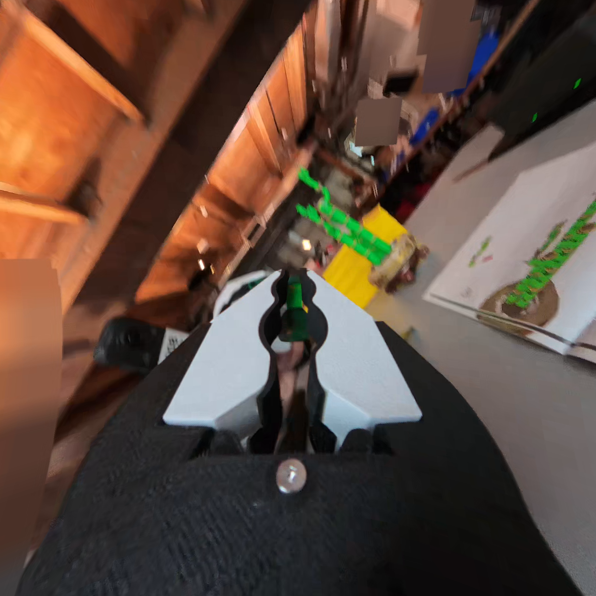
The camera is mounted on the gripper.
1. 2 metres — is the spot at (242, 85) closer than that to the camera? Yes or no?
no
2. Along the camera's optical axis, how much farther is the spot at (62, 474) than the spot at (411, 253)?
3.75 metres
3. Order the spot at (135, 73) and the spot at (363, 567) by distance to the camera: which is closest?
the spot at (363, 567)
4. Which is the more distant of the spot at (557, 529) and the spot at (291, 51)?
the spot at (291, 51)
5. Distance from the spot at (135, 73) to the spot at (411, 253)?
3.59 metres
